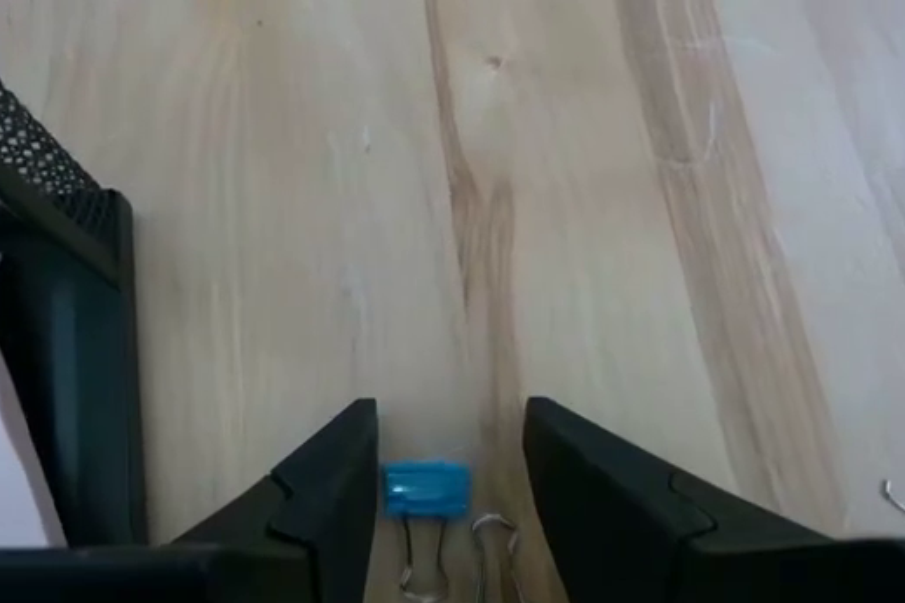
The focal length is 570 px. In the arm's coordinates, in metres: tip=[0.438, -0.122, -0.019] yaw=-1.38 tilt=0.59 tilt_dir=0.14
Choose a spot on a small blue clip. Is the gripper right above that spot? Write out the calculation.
Small blue clip: at (426, 485)
Where the gripper would land: (443, 420)
Offset right in the image ≈ -0.004 m
Offset up in the image ≈ -0.012 m
Image right, in the arm's axes = (cos(yaw), sin(yaw)) = (cos(-1.38), sin(-1.38)) = (0.190, -0.982)
Image up, in the arm's axes = (-sin(yaw), cos(yaw)) = (0.982, 0.190)
Move = offset right × image right + offset up × image up = -0.004 × (0.190, -0.982) + (-0.012) × (0.982, 0.190) = (-0.013, 0.002) m
Goal = tip + move = (0.438, -0.122) + (-0.013, 0.002) = (0.425, -0.120) m
Length of the move = √((-0.013)² + 0.002²) = 0.013 m
Lined up (within 0.02 m)? 0.013 < 0.02, so yes
